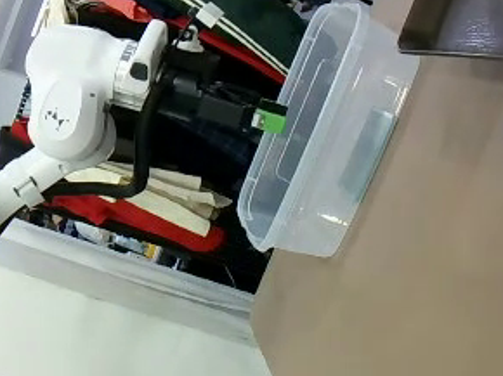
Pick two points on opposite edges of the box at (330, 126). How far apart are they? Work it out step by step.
Physical size: about 29.2 cm
Endpoints: (280, 248), (374, 21)
Size in pixels = sqrt((374 - 280)^2 + (248 - 21)^2) = 246 px
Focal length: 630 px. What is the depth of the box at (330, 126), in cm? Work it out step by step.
Depth = focal length * physical size / size in pixels = 630 * 29.2 / 246 = 74.8 cm
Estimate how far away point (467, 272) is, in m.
0.518
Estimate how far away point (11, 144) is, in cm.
211.4
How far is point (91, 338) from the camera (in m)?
2.022
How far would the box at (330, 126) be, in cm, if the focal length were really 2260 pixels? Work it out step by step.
Depth = focal length * physical size / size in pixels = 2260 * 29.2 / 246 = 268.3 cm
